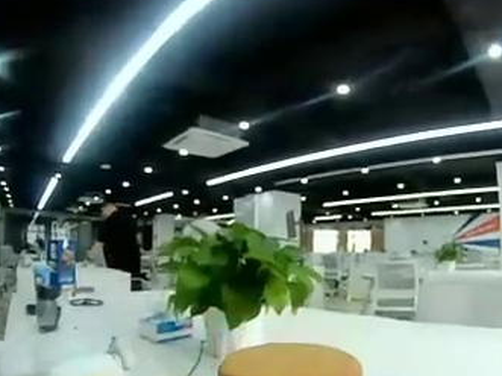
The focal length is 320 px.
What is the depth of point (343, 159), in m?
4.874
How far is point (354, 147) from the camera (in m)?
4.334
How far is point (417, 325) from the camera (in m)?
1.026
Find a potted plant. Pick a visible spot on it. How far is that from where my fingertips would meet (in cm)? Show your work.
Where the fingertips would meet: at (313, 361), depth ~ 12.8 cm
Potted plant: at (235, 273), depth ~ 64.1 cm
Forward = object depth - fingertip depth = 64.1 - 12.8 = 51.3 cm
Right of the fingertips ~ -11.4 cm
Down from the fingertips ~ 3.3 cm
Total distance = sqrt(forward**2 + right**2 + down**2) = sqrt(51.3**2 + (-11.4)**2 + 3.3**2) = 52.7 cm
